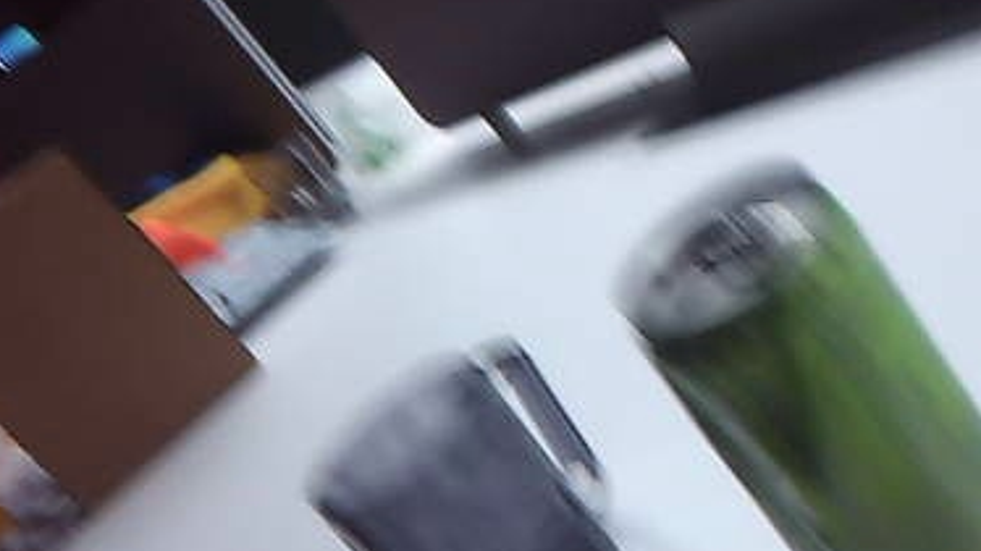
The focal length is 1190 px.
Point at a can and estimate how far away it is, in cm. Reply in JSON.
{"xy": [767, 310], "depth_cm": 24.9}
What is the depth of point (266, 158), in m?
1.363
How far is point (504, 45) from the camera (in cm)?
106.4
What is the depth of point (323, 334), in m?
0.952
